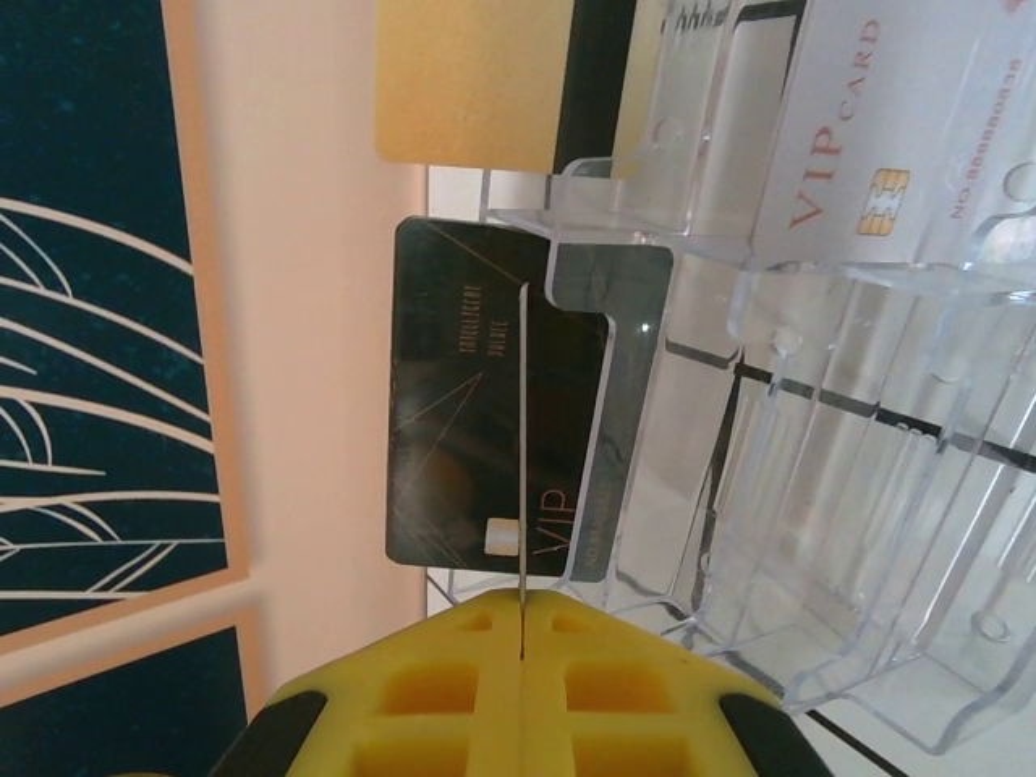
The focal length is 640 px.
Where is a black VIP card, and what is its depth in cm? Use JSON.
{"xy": [462, 274], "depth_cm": 12.3}
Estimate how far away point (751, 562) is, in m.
0.21
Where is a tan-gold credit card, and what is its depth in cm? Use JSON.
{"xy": [502, 84], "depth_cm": 11.0}
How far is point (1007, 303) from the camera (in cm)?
13.7
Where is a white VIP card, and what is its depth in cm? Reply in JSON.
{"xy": [904, 130], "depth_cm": 9.9}
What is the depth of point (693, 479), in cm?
22.1
